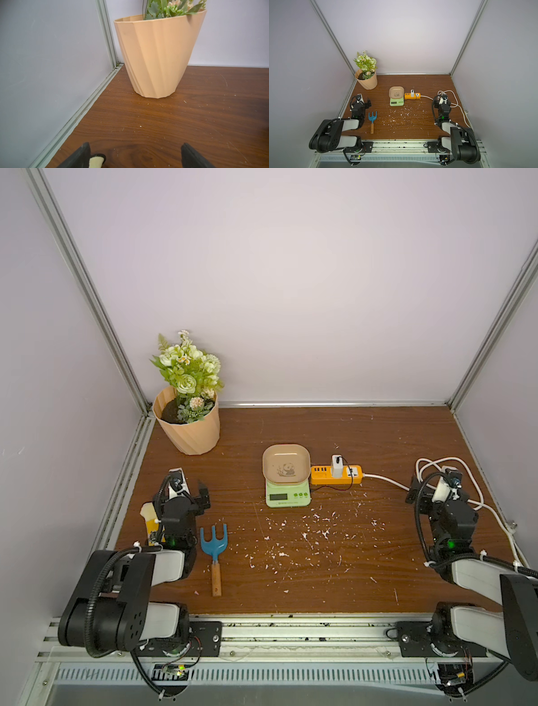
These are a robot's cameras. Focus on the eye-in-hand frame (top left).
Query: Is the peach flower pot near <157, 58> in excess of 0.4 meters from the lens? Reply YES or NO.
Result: NO
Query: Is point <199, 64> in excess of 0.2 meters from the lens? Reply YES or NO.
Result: YES
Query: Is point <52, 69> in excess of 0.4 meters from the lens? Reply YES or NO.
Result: NO
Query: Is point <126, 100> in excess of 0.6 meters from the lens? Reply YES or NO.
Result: NO
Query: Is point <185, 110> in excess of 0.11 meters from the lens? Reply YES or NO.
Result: YES
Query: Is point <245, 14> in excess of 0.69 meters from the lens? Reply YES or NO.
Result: NO
